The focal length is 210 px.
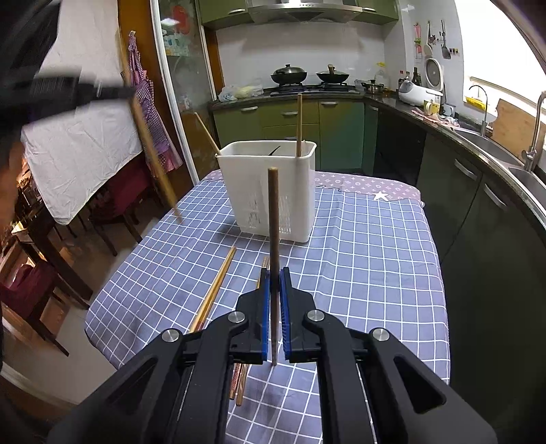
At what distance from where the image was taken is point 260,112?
1543mm

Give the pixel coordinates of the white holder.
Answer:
(263, 195)

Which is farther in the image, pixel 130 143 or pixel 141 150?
pixel 141 150

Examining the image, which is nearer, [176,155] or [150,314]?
[150,314]

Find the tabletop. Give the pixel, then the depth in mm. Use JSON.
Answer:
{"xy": [369, 246], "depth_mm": 330}

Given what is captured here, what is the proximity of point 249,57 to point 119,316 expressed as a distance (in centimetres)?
228.4

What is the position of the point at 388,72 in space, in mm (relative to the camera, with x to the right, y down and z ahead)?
(1192, -1556, 1456)

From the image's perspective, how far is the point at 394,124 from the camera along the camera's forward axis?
39.92 inches

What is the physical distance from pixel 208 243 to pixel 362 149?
5.796ft

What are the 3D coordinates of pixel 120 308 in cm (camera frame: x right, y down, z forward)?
(-26.8, 14.9, 28.4)

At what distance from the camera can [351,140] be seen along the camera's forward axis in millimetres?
1647

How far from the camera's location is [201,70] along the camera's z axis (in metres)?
1.334

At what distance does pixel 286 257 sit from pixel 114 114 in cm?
126.6

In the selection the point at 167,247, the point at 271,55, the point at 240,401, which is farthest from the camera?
the point at 271,55

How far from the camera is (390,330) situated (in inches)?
8.51

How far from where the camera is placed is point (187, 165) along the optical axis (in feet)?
4.304

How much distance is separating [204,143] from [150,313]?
4.812 feet

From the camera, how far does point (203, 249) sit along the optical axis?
37.7 centimetres

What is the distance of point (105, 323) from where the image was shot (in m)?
0.258
